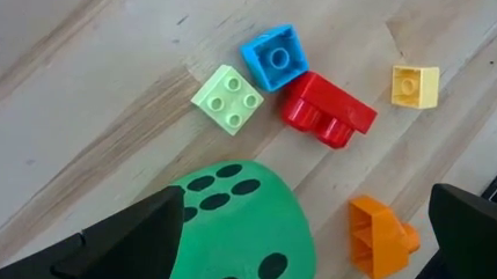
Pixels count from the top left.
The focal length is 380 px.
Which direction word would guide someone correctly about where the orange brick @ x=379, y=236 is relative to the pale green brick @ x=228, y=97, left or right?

Right.

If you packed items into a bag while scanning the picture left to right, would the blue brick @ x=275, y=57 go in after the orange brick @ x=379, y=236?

No.

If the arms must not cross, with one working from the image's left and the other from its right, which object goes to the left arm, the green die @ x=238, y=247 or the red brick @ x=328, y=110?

The green die.

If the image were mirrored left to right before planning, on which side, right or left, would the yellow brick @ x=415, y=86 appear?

Left.

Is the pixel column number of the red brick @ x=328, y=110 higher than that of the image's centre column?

Yes.

